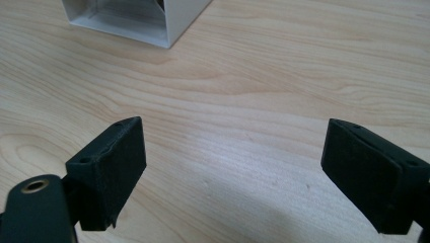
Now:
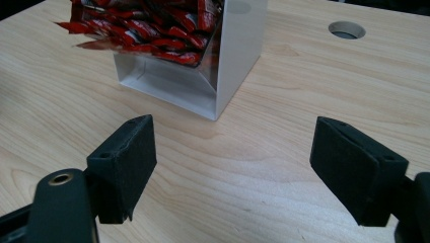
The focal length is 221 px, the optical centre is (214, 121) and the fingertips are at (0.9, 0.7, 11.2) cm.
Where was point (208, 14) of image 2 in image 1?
out of view
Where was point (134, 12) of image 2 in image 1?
out of view
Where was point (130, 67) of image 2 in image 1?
[82, 7]
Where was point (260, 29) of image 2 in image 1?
out of view
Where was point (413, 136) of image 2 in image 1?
[366, 49]
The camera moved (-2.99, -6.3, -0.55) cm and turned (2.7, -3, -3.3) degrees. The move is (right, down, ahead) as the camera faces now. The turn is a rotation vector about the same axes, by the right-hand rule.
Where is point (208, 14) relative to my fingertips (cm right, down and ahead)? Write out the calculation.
Same point in image 1: out of view, so can't triangulate
Depth by eye: about 15.8 cm
Right of the camera = (x - centre x) * depth / focal length = (208 - 214) * 15.8 / 221 = -0.4 cm
Down from the camera = (y - centre y) * depth / focal length = (14 - 121) * 15.8 / 221 = -7.6 cm
From the fingertips = (right, down, depth) - fingertips = (-0.4, -7.6, 15.8) - (0.9, 0.7, 11.2) = (-1.3, -8.3, 4.6) cm
Between the fingers? no
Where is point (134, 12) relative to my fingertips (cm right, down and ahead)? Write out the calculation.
Same point in image 1: out of view, so can't triangulate
Depth by eye: about 16.0 cm
Right of the camera: about -5.9 cm
Down from the camera: about -8.0 cm
From the fingertips = (right, down, depth) - fingertips = (-5.9, -8.0, 16.0) - (0.9, 0.7, 11.2) = (-6.8, -8.7, 4.8) cm
Between the fingers? no
